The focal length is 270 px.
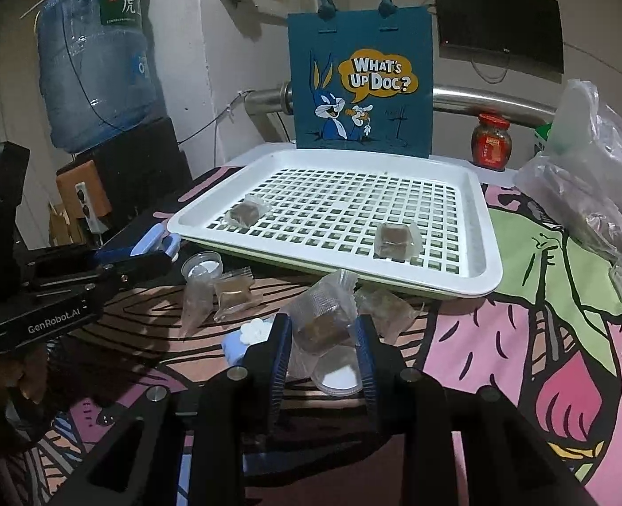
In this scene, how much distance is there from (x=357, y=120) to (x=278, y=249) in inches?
14.05

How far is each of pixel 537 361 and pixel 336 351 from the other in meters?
0.15

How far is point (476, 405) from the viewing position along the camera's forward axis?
0.06m

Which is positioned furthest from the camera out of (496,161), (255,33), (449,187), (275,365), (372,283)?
(255,33)

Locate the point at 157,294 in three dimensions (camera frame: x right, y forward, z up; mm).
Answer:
(-147, 228, -39)

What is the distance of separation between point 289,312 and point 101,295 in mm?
101

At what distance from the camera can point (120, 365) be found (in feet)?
0.53

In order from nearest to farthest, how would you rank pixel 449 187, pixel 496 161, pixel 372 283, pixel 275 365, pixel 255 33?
pixel 275 365 < pixel 372 283 < pixel 449 187 < pixel 496 161 < pixel 255 33

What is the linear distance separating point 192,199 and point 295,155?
0.583 feet

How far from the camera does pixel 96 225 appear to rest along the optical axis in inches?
15.75

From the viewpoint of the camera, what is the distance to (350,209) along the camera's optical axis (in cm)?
29.3

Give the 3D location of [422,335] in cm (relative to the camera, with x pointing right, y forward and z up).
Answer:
(7.6, 16.9, -5.7)

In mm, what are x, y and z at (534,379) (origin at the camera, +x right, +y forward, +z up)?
(146, 120, -84)

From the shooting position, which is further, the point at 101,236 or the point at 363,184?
the point at 101,236

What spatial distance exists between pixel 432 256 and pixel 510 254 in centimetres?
9.8

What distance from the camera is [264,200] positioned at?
0.33 metres

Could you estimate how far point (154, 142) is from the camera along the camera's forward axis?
0.46 metres

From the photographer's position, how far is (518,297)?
177 millimetres

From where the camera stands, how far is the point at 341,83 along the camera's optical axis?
0.42 meters

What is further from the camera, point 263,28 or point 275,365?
point 263,28

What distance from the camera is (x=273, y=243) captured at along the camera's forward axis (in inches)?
8.17

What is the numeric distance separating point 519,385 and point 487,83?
1.61 metres

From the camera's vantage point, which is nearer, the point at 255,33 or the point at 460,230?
the point at 460,230
